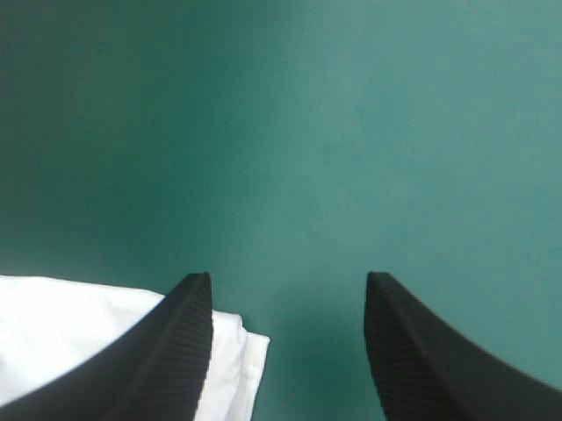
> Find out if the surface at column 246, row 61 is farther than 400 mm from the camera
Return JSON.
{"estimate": false}
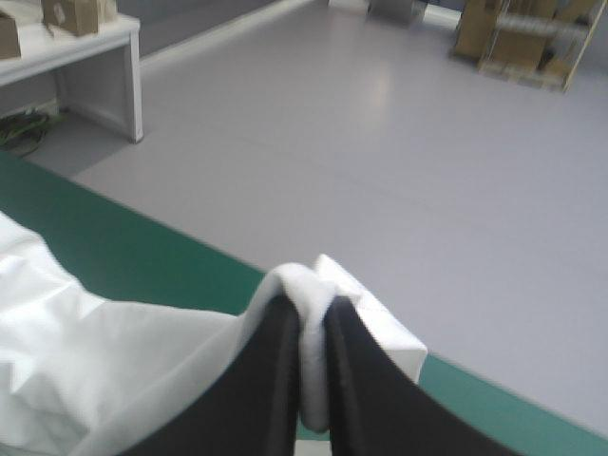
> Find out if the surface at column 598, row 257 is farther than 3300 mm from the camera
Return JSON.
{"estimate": false}
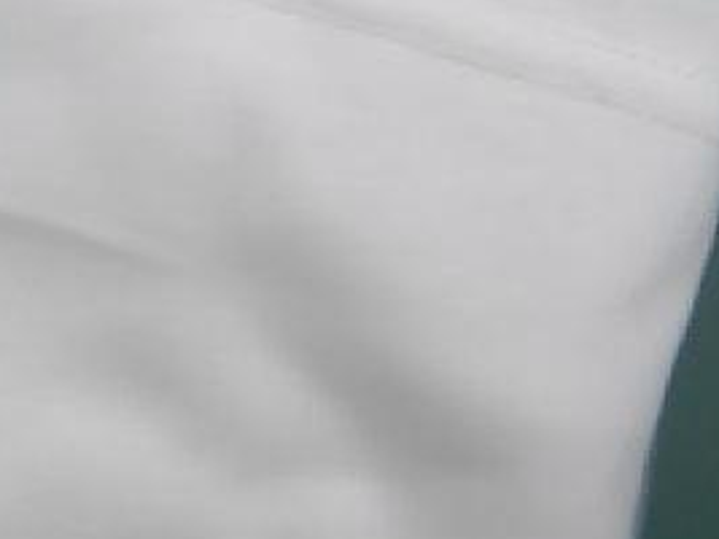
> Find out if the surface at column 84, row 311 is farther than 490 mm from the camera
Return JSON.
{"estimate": false}
